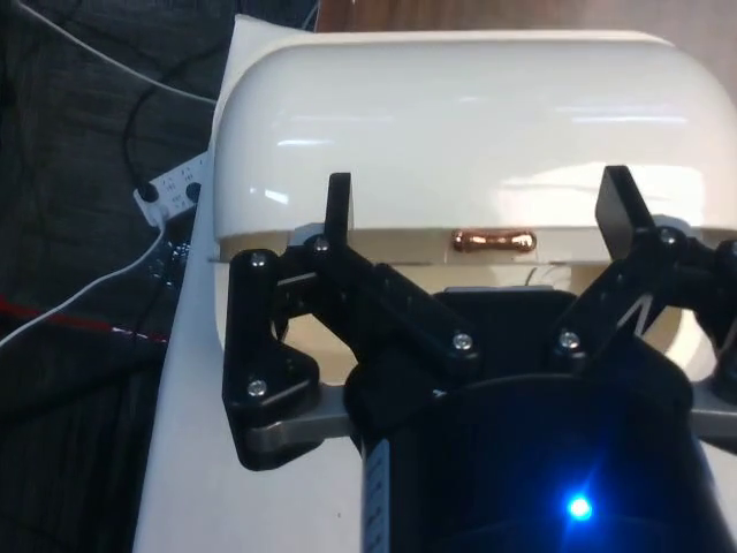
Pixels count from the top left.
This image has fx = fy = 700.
Query: Figure out whether the copper handle located at (492, 242) or the power strip located at (174, 196) is nearer the camera.
Result: copper handle
Query: Estimate how far from the lens the spot at (74, 341) is. In centimetres, please.
Result: 146.6
Query: Relative to the camera, is the spot at (154, 136) nearer than the spot at (204, 492)? Yes or no?
Result: No.
Query: Estimate how far from the lens the spot at (381, 28) is. In centimetres, please.
Result: 63.2
Query: Quick one: depth of the spot at (469, 191)? In centimetres, please.
Result: 37.1
Query: What distance separates the spot at (259, 173) from the camera? In centimetres, please.
Result: 38.3
